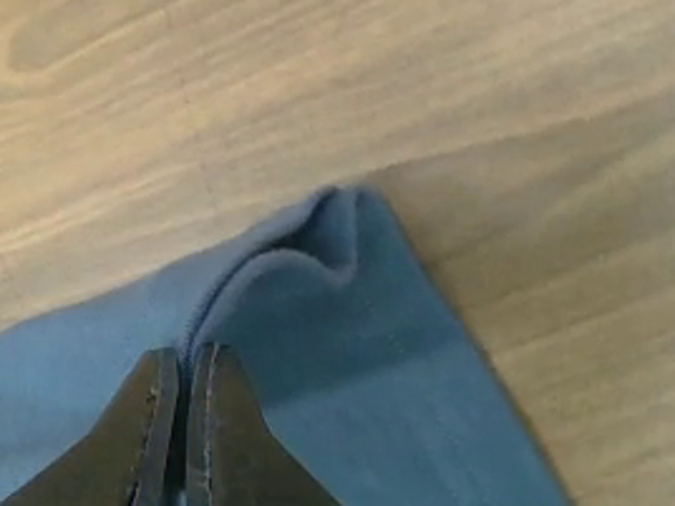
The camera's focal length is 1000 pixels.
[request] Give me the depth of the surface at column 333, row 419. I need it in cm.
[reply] Roughly 23.2 centimetres
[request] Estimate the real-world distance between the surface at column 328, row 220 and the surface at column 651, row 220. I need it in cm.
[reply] Roughly 6.9 centimetres
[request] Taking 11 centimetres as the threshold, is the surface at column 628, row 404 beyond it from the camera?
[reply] Yes
